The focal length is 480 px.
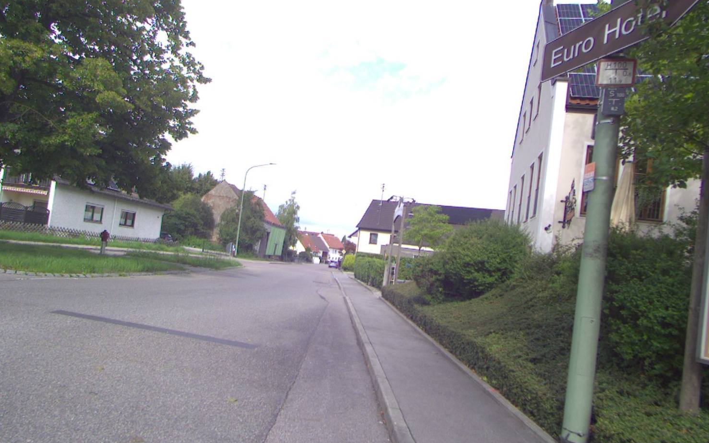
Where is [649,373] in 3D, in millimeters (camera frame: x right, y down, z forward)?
(2356, 1174, 3924)

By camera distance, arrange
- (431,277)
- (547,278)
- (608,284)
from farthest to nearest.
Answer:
1. (431,277)
2. (547,278)
3. (608,284)

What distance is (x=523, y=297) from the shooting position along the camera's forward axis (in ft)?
23.0

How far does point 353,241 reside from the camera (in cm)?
6833

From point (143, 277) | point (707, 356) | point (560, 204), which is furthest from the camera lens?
point (560, 204)

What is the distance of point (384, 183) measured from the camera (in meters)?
59.0

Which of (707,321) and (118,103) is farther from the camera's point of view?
(118,103)

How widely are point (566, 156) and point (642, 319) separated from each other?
1429 cm

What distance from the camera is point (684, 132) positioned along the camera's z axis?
4064 millimetres

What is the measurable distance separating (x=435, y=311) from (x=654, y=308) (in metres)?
5.23

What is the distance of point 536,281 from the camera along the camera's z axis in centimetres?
730

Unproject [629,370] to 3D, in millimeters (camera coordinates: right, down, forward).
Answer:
(2378, 1246, 4240)

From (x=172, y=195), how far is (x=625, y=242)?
16399mm

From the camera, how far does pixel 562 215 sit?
16.9 m

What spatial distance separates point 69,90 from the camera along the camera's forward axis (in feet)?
36.4

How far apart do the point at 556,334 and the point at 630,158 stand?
6.34 ft

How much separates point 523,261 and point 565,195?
10106mm

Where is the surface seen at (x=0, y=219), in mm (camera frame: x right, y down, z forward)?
(-22216, -142, 28495)

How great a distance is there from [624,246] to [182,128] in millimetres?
13193

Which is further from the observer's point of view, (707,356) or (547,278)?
(547,278)

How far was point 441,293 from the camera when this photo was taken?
374 inches

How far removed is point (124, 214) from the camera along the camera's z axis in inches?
1569

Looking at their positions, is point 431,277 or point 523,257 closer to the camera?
point 523,257
